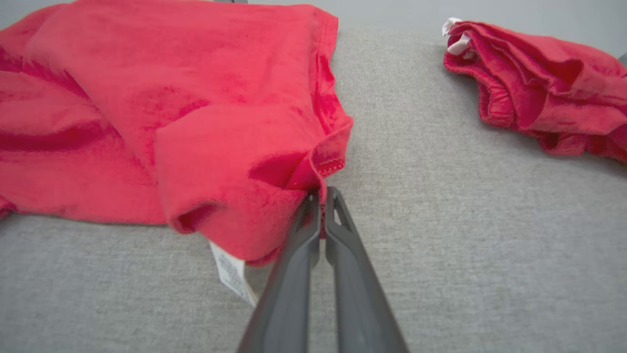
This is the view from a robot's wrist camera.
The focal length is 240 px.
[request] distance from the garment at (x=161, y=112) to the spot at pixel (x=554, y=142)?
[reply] ~0.249 meters.
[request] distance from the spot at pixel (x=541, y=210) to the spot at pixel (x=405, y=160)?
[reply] ~0.083 meters.
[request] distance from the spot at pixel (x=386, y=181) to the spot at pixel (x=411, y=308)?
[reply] ~0.067 meters.
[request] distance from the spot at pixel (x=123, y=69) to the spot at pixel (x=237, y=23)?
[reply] ~0.099 meters.
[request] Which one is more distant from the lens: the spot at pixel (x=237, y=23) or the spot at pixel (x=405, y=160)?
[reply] The spot at pixel (x=237, y=23).
